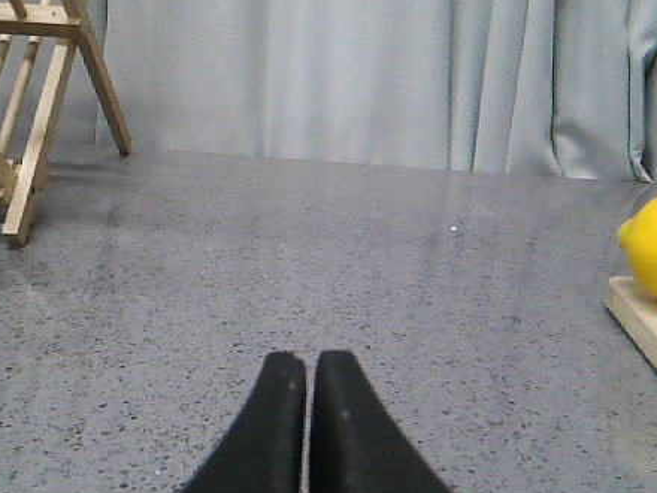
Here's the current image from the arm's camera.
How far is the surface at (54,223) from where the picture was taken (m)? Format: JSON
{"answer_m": 0.539}
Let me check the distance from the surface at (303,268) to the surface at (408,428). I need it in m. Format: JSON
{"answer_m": 0.186}
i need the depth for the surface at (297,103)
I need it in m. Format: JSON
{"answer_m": 0.788}
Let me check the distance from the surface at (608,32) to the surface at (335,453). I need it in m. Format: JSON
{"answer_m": 0.716}
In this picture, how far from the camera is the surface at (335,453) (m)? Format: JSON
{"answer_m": 0.089}
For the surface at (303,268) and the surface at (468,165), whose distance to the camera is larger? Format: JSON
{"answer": "surface at (468,165)"}
